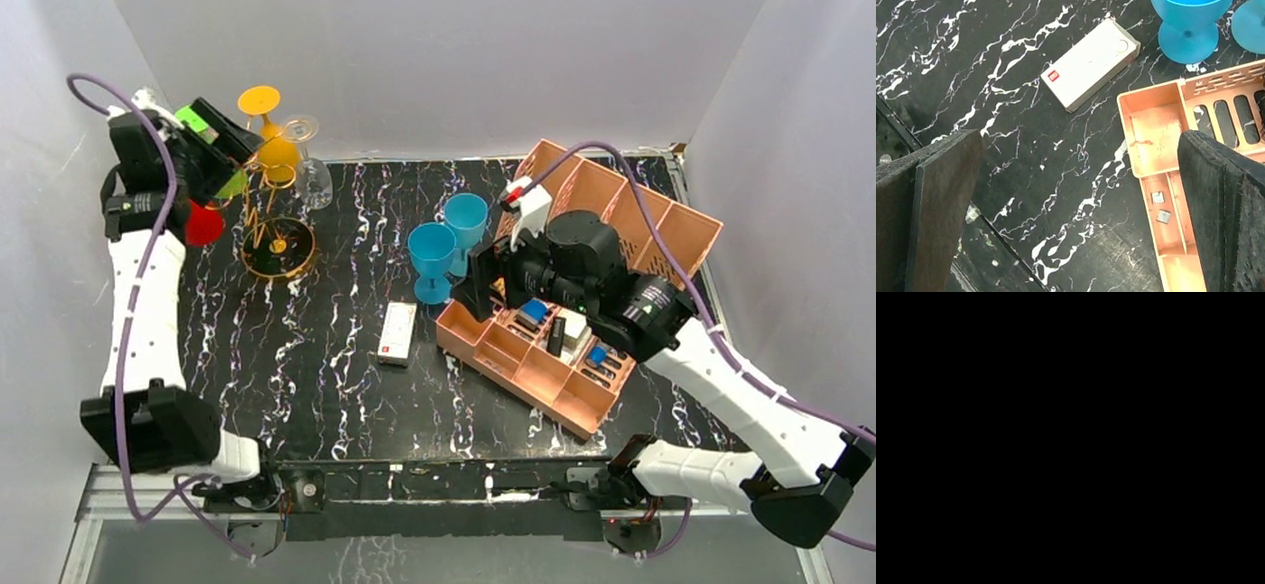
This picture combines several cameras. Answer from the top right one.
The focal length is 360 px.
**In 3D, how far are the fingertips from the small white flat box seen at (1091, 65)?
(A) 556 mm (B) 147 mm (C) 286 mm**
(C) 286 mm

